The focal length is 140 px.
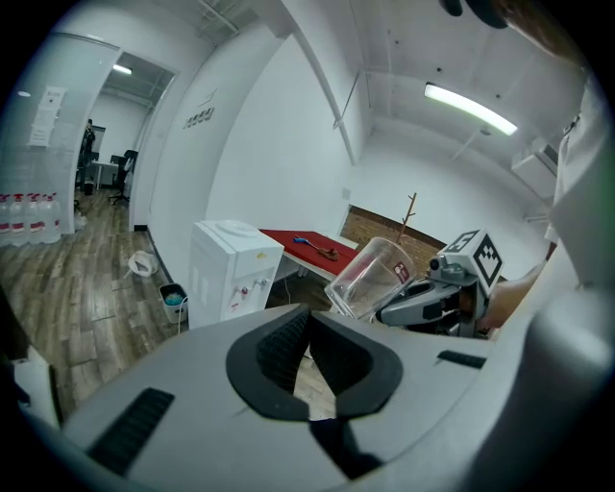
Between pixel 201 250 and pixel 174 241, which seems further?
pixel 174 241

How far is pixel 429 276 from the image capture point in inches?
7.39

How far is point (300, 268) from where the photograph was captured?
7.369 ft

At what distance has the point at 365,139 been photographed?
2.34 metres

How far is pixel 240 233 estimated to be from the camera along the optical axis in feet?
1.68

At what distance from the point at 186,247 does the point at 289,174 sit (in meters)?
0.95

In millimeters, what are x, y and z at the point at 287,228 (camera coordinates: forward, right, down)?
(1456, -199, -163)

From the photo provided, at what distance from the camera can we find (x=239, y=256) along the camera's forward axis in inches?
16.67

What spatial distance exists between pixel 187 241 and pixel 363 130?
9.599 ft

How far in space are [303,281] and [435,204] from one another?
276.0 centimetres

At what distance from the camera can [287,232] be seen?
136.5cm

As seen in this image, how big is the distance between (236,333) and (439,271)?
0.25m

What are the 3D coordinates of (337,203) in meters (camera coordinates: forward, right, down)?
(2.570, 0.554, -0.752)

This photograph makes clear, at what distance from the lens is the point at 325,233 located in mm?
2467

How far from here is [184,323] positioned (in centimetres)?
79.2

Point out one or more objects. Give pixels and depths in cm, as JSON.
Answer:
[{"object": "cup", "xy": [375, 279], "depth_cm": 15.1}]

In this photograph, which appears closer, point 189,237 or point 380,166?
point 189,237

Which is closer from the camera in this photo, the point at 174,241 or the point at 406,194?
the point at 174,241
